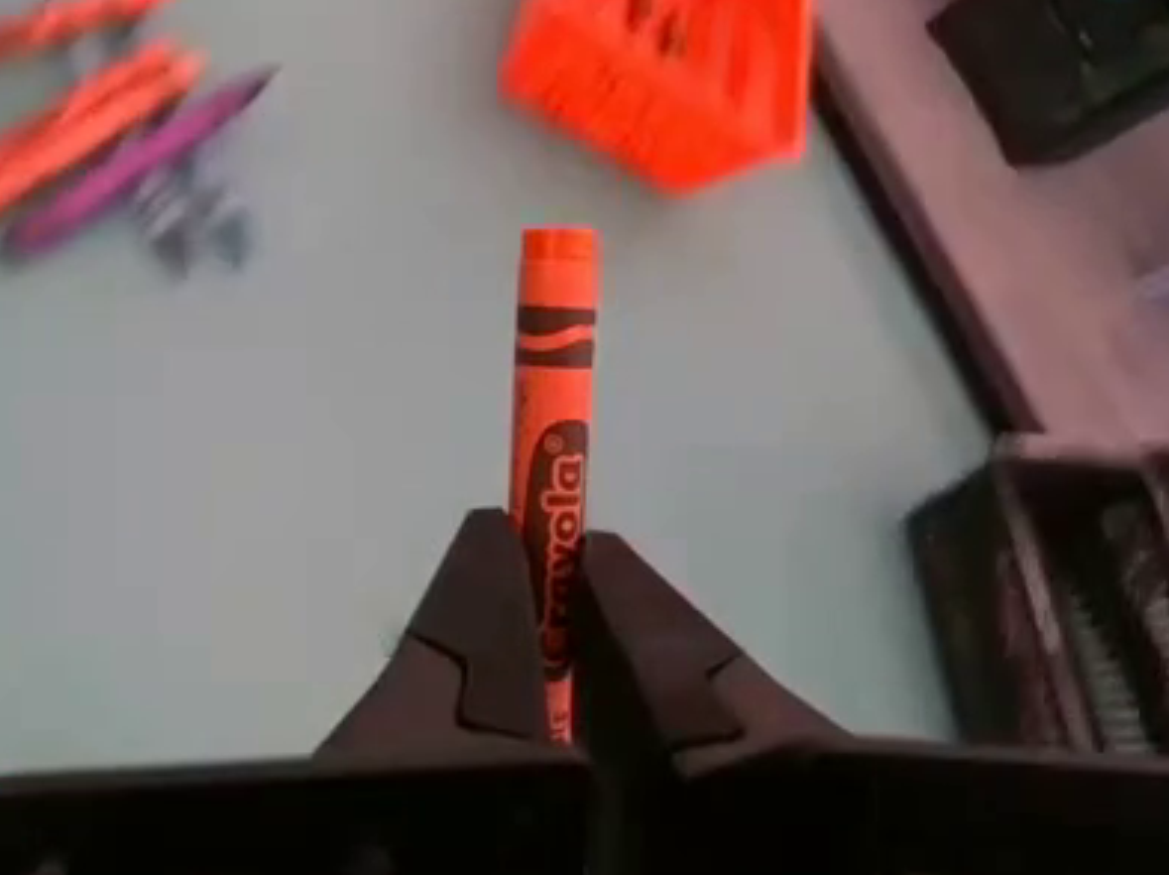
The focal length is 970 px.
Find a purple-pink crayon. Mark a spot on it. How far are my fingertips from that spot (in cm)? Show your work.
Where the fingertips would meet: pixel (552, 578), depth: about 10.9 cm
Purple-pink crayon: pixel (49, 227), depth: about 25.2 cm
Forward = object depth - fingertip depth = 25.2 - 10.9 = 14.3 cm
Right of the fingertips: about -11.8 cm
Down from the fingertips: about -6.7 cm
Total distance = sqrt(forward^2 + right^2 + down^2) = sqrt(14.3^2 + (-11.8)^2 + (-6.7)^2) = 19.7 cm
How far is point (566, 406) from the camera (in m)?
0.100
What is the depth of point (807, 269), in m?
0.440
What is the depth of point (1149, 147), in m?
2.446
